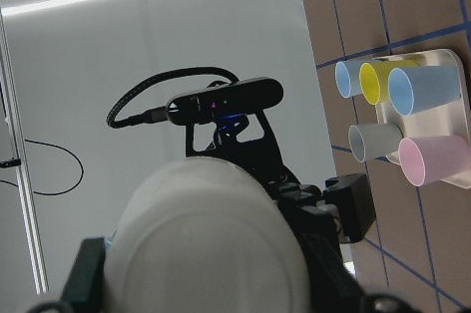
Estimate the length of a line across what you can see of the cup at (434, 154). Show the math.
Actual size ~ 6.7 cm
Opposite edges: (434, 137), (436, 181)
Apparent size = sqrt((436 - 434)**2 + (181 - 137)**2) = 44 px
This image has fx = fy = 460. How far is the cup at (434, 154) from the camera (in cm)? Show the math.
Distance = focal length * actual size / apparent size = 460 * 6.7 / 44 = 70.0 cm
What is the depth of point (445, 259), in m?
0.841
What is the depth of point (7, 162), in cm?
130.8
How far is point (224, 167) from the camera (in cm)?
15.8
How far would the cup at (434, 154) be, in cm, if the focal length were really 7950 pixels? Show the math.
Distance = focal length * actual size / apparent size = 7950 * 6.7 / 44 = 1210.6 cm
